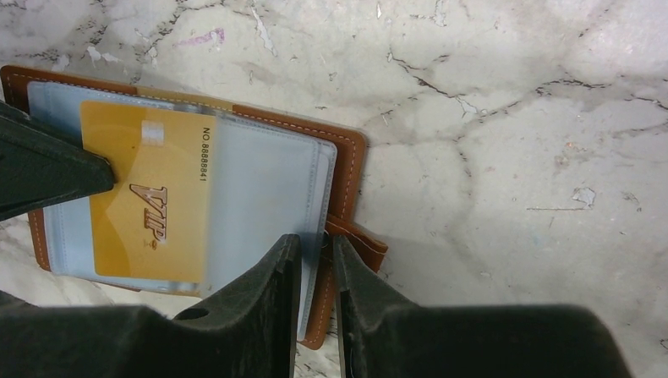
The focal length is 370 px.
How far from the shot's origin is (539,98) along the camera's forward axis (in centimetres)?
12.0

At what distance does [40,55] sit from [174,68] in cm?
8.3

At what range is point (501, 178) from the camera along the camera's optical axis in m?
0.13

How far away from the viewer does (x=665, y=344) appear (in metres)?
0.13

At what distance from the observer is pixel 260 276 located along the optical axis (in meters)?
0.10

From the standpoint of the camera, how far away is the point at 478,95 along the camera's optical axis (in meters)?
0.12

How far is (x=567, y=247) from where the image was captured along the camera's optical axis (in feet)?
0.42

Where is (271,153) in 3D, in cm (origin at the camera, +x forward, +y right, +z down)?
(14.6, -2.5, -1.4)

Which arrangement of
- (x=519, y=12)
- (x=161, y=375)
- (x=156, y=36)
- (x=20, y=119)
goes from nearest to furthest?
1. (x=161, y=375)
2. (x=519, y=12)
3. (x=20, y=119)
4. (x=156, y=36)

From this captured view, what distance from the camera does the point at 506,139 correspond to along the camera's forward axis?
0.13m

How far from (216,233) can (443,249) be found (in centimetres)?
9.9

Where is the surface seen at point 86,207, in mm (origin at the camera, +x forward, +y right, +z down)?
(164, -113, 9)

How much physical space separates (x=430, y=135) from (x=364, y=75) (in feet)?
0.11

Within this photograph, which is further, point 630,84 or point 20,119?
point 20,119

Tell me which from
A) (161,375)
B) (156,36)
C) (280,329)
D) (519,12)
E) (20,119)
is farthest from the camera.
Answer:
(156,36)

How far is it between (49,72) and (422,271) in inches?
7.36

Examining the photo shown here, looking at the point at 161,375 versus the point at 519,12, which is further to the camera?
the point at 519,12

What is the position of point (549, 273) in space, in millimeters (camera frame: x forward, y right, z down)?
(133, 79, 31)

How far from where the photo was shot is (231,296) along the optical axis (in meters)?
0.08

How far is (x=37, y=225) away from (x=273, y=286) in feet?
0.51

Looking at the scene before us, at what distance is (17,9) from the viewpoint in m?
0.18
